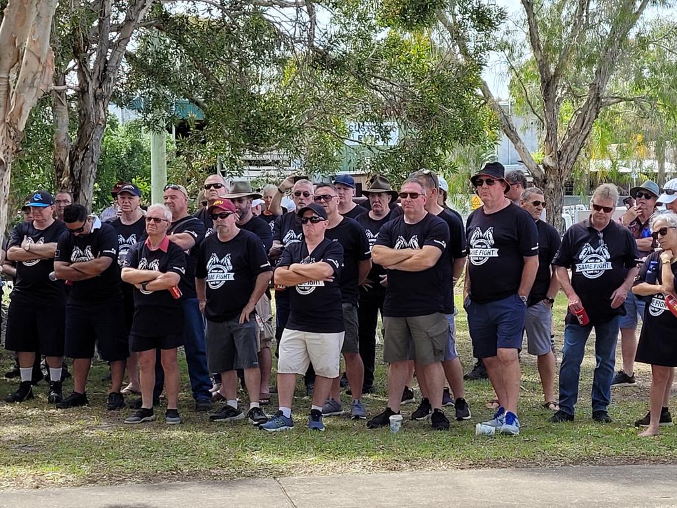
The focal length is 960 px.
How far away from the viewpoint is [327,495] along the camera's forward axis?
589cm

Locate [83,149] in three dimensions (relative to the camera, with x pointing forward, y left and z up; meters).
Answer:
(11.06, 2.94, 1.20)

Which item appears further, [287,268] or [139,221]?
[139,221]

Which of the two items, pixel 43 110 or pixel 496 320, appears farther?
pixel 43 110

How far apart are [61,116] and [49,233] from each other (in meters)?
2.32

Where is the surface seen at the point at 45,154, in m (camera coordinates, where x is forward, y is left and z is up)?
(11.91, 3.63, 1.23)

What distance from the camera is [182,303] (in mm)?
8672

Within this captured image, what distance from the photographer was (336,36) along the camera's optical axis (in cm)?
1130

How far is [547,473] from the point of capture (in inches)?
252

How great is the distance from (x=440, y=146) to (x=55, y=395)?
5.31m

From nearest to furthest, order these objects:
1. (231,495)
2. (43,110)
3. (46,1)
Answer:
1. (231,495)
2. (46,1)
3. (43,110)

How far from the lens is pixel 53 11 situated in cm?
744

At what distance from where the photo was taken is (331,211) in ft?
27.5

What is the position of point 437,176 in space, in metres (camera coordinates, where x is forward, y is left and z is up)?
(8.44, -0.87, 0.68)

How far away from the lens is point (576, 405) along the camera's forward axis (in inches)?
346

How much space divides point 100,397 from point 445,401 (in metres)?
3.33

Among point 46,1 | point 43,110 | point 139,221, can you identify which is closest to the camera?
point 46,1

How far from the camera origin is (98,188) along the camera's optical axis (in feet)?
86.1

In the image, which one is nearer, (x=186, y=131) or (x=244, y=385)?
(x=244, y=385)

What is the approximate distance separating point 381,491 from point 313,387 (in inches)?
143

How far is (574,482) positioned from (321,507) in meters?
1.70

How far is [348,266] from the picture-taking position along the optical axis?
8.49m

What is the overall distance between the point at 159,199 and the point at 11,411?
655cm
